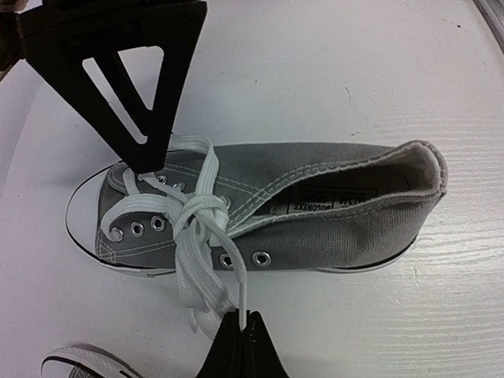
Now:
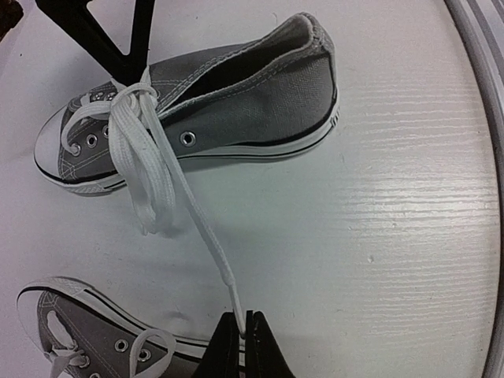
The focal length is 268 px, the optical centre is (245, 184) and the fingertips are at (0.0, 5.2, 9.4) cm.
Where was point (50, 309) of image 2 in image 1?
out of view
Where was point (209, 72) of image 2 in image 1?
[294, 184]
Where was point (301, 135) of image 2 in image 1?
[383, 261]
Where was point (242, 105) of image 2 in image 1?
[333, 235]
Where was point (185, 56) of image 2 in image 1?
[256, 146]
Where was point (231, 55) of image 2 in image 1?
[325, 170]
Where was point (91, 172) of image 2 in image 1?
[136, 263]
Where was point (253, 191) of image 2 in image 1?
[319, 303]
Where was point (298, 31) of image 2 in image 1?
[413, 157]
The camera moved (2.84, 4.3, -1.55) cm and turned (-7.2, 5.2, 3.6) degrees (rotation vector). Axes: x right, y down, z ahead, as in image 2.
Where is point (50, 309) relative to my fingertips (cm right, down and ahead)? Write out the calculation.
In image 1: out of view, so can't triangulate
Depth by eye ≈ 15.2 cm
Right of the camera ≈ -14.8 cm
Down from the camera ≈ 9.5 cm
Offset = (right, down, depth) - fingertips = (-14.8, 9.5, 15.2) - (0.0, 5.2, 9.4) = (-14.8, 4.3, 5.8) cm
Would closing now pinch that exact spot? no
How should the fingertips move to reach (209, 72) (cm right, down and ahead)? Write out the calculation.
In image 1: (294, 184)
Lens distortion: too large to triangulate
Depth by eye ≈ 12.8 cm
Right of the camera ≈ -1.8 cm
Down from the camera ≈ -5.7 cm
Offset = (right, down, depth) - fingertips = (-1.8, -5.7, 12.8) - (0.0, 5.2, 9.4) = (-1.8, -10.9, 3.4) cm
Would closing now pinch that exact spot? no
